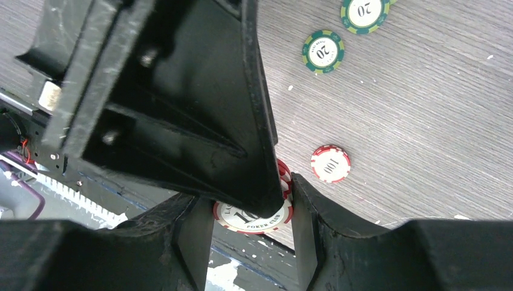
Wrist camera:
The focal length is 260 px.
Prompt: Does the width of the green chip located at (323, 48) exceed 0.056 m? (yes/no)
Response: no

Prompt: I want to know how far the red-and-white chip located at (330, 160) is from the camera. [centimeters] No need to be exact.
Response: 28 cm, roughly.

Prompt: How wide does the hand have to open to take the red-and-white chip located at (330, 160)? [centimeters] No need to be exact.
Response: I'd estimate 4 cm.

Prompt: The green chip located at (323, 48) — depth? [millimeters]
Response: Approximately 250 mm.

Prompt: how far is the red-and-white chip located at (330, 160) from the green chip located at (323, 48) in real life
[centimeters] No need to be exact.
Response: My estimate is 12 cm.

